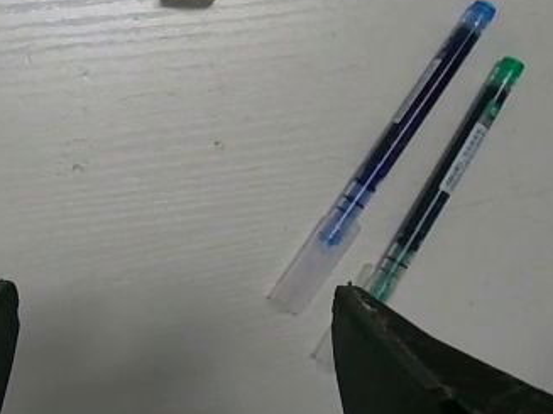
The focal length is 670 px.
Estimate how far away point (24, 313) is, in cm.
25.4
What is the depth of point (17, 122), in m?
0.244
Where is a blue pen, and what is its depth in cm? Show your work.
Position in the image: (306, 272)
Endpoints: (282, 308), (492, 5)
Span in pixels = √((492 - 282)² + (308 - 5)²) = 369 px
True span ≈ 14.3 cm
Distance from the camera = focal length × true span / span in pixels = 670 × 14.3 / 369 = 26.0 cm
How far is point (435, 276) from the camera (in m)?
0.274
